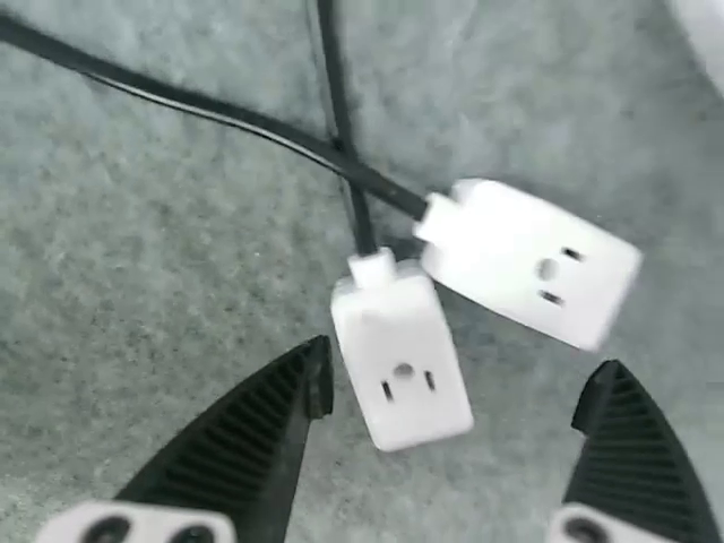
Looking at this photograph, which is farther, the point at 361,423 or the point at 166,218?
the point at 361,423

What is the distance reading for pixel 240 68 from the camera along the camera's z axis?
0.422ft

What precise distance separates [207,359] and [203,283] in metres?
0.026

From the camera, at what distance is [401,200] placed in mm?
127

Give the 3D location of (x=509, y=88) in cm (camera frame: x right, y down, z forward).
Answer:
(3.6, -4.9, 13.6)

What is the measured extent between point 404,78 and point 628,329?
0.108 meters

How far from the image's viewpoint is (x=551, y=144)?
142 millimetres

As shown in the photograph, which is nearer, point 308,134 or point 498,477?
point 308,134

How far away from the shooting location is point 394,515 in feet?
0.632

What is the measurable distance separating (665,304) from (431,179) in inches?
3.50

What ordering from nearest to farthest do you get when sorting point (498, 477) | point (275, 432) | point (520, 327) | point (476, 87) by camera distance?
point (275, 432) < point (476, 87) < point (520, 327) < point (498, 477)

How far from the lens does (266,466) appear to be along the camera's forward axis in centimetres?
9.0

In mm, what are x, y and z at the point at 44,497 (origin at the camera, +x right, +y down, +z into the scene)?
(-115, 78, 178)

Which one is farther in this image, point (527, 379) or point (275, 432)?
point (527, 379)

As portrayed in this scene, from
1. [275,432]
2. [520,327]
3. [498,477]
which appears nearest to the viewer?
[275,432]

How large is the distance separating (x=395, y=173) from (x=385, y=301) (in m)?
0.037

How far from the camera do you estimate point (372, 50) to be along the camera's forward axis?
0.424 feet

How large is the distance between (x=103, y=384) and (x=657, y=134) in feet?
0.595

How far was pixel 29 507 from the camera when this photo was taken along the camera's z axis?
17.9 cm

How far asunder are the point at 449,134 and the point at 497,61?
0.070 ft

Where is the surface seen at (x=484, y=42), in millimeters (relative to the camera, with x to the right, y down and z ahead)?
(29, -59, 131)

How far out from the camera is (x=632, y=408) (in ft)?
0.330

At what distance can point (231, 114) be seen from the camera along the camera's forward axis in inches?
5.12
